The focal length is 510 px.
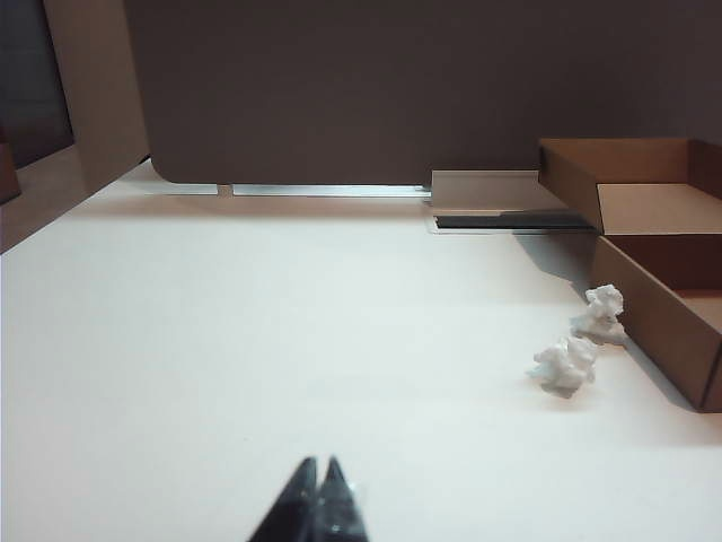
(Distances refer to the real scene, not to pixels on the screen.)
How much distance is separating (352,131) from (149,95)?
0.953 ft

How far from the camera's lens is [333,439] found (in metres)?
0.34

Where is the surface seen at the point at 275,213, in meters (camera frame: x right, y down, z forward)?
(-0.135, -0.083, 0.726)

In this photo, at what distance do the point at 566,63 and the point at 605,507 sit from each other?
1.958 feet

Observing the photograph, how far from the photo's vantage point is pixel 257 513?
0.937 feet

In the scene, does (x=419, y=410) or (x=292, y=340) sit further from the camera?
(x=292, y=340)

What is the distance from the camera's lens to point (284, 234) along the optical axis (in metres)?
0.66

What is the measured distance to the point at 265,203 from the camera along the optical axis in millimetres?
767

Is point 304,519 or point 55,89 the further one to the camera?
point 55,89

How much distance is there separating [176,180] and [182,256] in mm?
246

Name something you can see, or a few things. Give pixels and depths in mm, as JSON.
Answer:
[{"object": "box wall", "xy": [660, 328], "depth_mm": 403}]

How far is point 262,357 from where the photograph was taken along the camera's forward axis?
41.6 cm

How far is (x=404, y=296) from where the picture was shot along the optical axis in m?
0.51

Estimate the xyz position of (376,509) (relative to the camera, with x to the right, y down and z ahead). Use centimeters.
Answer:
(0.3, 13.3, 28.8)

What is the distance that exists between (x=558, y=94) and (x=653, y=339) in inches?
16.94

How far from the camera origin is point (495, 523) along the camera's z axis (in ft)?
0.92

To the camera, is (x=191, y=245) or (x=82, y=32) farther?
(x=82, y=32)

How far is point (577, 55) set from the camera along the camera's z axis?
69.3cm
